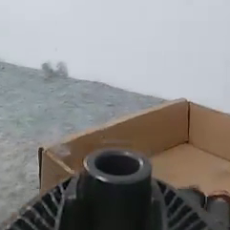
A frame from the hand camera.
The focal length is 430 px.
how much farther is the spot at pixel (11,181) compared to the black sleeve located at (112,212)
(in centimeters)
19 cm
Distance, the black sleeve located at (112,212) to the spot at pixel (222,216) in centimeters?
16 cm
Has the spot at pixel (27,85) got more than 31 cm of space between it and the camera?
yes
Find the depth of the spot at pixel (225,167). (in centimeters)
33 cm
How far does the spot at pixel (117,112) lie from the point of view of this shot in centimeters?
43 cm
